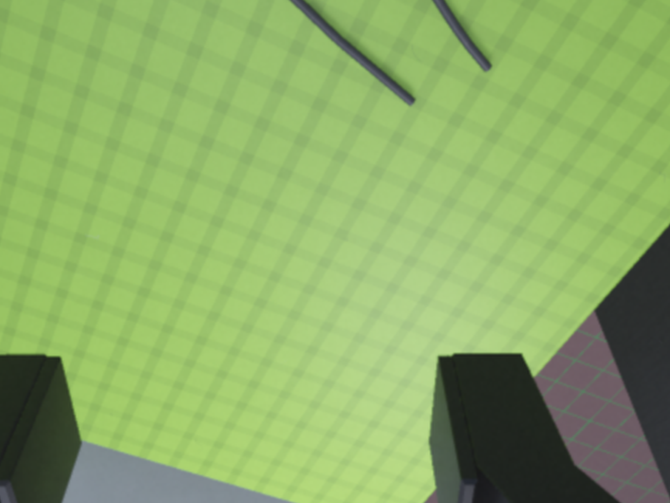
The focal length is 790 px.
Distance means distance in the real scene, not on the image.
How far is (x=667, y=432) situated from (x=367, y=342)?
468mm

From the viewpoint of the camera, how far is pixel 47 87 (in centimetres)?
35.3

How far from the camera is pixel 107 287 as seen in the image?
16.53 inches

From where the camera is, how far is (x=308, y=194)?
0.386m

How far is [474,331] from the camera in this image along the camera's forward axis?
17.27 inches

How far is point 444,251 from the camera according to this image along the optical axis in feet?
1.334

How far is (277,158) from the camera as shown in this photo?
1.230ft

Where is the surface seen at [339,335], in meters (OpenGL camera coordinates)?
(0.003, -0.046, -0.440)

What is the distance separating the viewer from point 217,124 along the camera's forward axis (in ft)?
1.195

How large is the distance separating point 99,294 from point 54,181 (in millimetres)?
71

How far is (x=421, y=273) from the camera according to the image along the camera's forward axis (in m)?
0.415

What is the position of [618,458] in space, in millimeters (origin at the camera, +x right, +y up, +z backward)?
(508, -372, -1425)

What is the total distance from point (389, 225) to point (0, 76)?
0.628 feet

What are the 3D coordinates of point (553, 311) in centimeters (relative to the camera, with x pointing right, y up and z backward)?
(11.8, -3.3, -43.0)

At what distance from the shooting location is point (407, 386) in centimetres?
46.4
